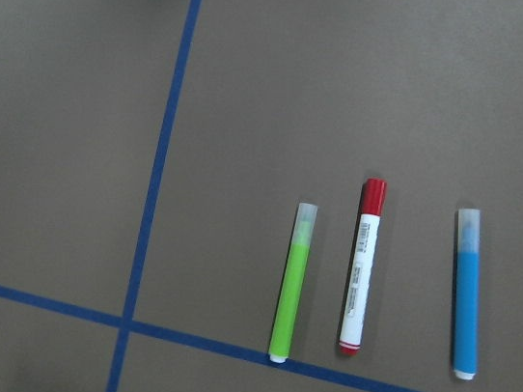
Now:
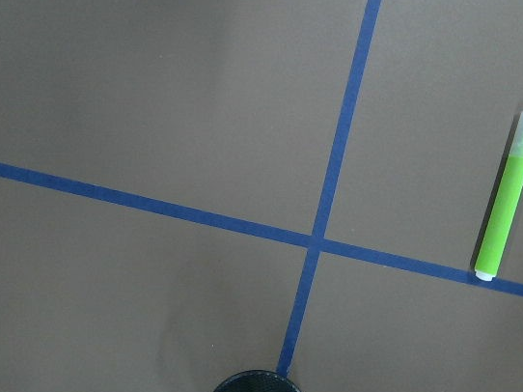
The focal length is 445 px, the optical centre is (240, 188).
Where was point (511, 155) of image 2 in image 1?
[293, 242]
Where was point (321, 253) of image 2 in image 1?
[131, 333]
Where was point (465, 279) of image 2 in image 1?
[264, 361]
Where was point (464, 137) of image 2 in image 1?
[253, 227]
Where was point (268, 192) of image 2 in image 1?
[87, 279]
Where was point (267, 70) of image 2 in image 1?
[87, 180]
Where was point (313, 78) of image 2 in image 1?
[122, 184]
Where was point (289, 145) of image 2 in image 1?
[103, 238]
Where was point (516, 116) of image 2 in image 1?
[297, 206]
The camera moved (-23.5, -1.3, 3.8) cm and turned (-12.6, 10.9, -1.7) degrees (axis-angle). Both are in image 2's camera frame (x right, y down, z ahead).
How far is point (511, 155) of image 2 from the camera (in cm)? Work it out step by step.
In image 1: (293, 242)
Lens distortion: small
Without the rotation = (293, 242) rotated by (12.6, -10.9, 1.7) degrees = (208, 144)
Disparity in x = 208 - 511 = -303 px
Pixels from centre = 208 - 240 = -32 px
Depth = (focal length × move right - pixels from centre × move ahead) / disparity = (445 × (-23.5) - (-32) × 3.8) / (-303) = (-10457.5 - (-121.6)) / (-303) = -10335.9 / (-303) = 34.1 cm
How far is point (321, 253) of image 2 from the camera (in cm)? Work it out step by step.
In image 1: (131, 333)
Lens distortion: small
Without the rotation = (131, 333) rotated by (12.6, -10.9, 1.7) degrees = (40, 232)
Disparity in x = 40 - 321 = -281 px
Pixels from centre = 40 - 240 = -200 px
Depth = (focal length × move right - pixels from centre × move ahead) / disparity = (445 × (-23.5) - (-200) × 3.8) / (-281) = (-10457.5 - (-760)) / (-281) = -9697.5 / (-281) = 34.5 cm
